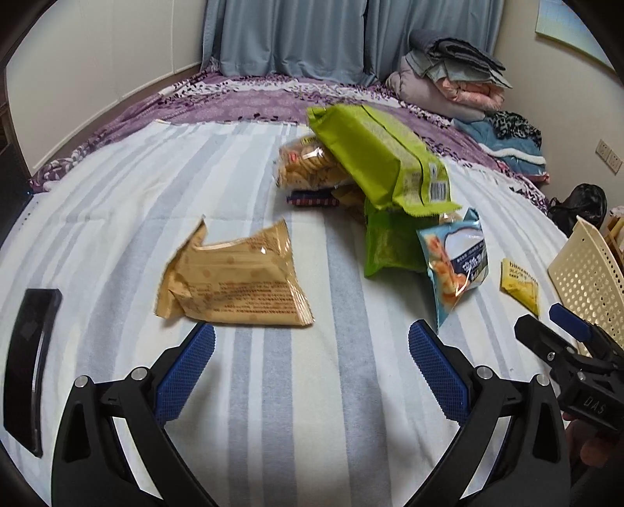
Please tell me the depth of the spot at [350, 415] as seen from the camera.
123 mm, roughly.
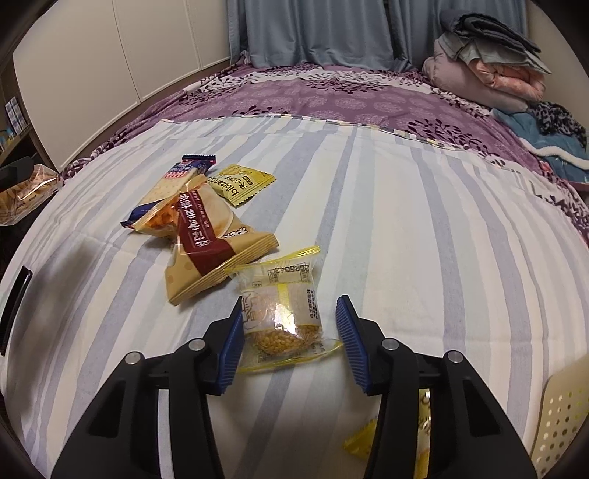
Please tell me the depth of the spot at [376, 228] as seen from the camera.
172 mm, roughly.
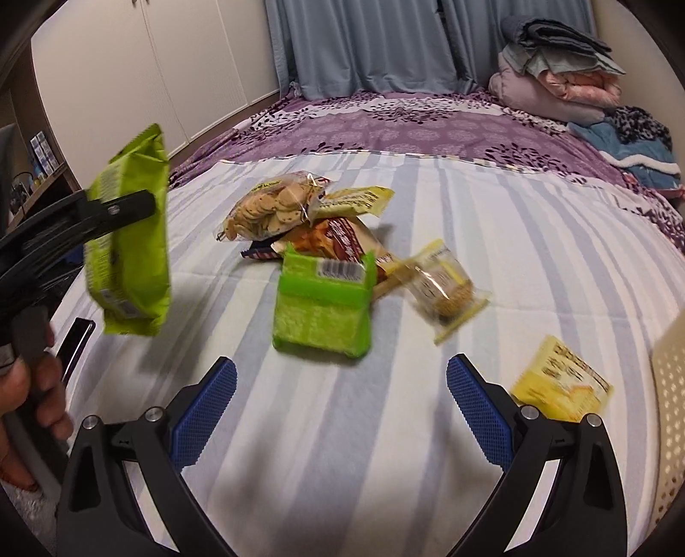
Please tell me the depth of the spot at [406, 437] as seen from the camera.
128 mm, roughly.
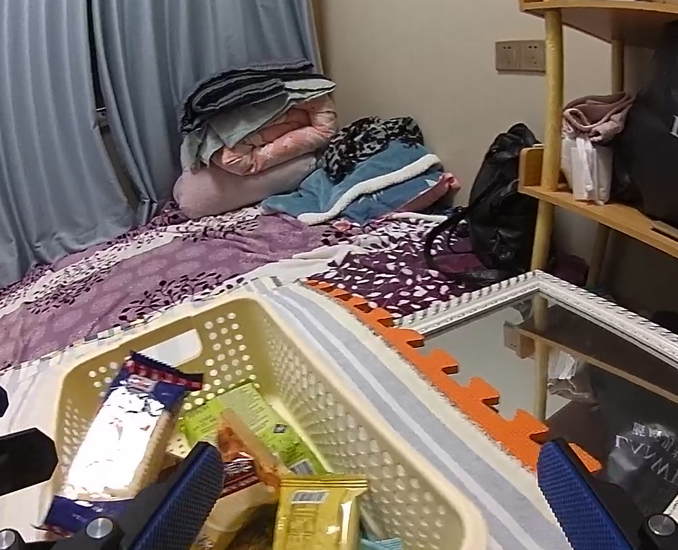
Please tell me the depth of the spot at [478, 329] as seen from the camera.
451 mm, roughly.
